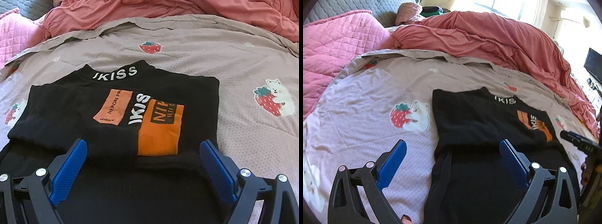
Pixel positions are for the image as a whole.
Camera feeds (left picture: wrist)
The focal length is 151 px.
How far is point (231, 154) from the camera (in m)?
0.157
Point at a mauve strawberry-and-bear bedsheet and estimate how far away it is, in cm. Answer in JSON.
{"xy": [255, 57], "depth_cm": 28.2}
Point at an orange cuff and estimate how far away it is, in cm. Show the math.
Position in the image: (160, 130)
Opposite edges: (140, 126), (180, 132)
Span in pixels = sqrt((180 - 140)^2 + (132 - 126)^2) = 40 px
True span ≈ 5.2 cm
Depth = focal length * true span / span in pixels = 151 * 5.2 / 40 = 19.6 cm
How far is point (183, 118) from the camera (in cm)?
19.9
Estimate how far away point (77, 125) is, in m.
0.205
